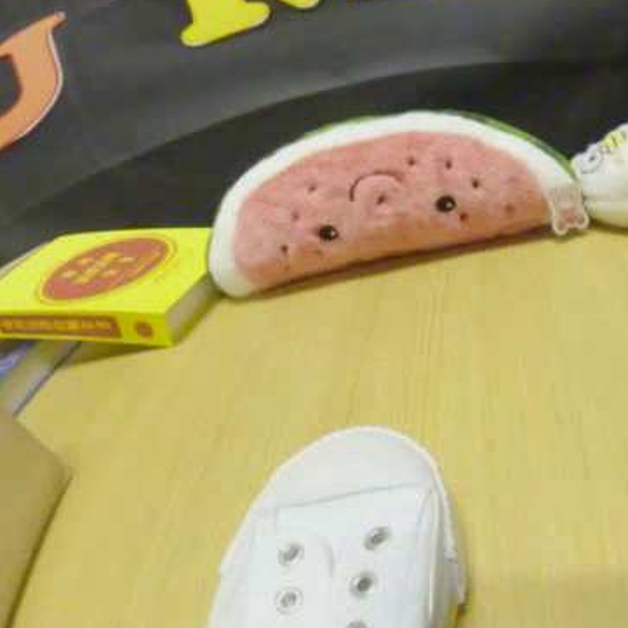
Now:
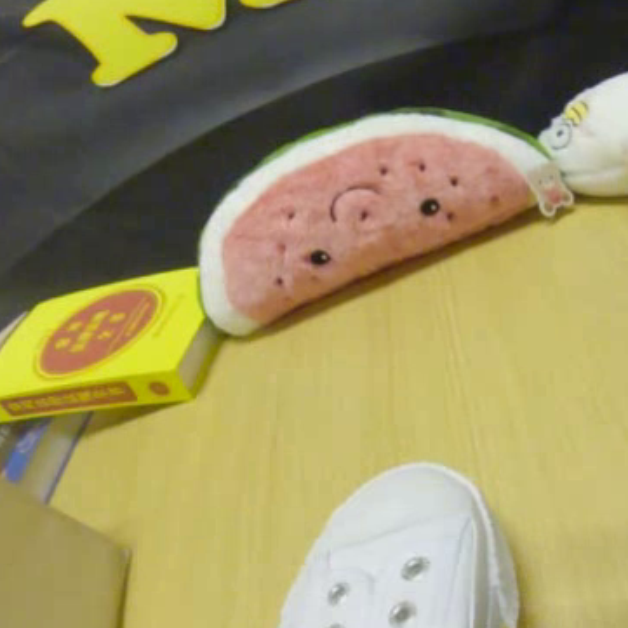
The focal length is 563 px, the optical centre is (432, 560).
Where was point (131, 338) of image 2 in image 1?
[133, 279]
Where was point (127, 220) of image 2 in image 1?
[166, 174]
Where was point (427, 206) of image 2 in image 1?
[443, 202]
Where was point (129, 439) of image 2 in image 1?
[103, 374]
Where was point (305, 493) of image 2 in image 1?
[250, 444]
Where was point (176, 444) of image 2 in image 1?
[145, 385]
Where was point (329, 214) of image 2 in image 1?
[348, 193]
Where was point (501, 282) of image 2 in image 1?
[497, 286]
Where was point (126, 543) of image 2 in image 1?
[69, 466]
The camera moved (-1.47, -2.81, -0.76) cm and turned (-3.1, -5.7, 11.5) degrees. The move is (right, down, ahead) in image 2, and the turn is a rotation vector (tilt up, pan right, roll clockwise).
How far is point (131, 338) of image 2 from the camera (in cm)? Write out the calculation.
In image 1: (133, 279)
Lens distortion: too large to triangulate
Estimated depth ≈ 40.7 cm
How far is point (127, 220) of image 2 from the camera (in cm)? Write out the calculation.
In image 1: (166, 174)
Lens distortion: too large to triangulate
Estimated depth ≈ 51.2 cm
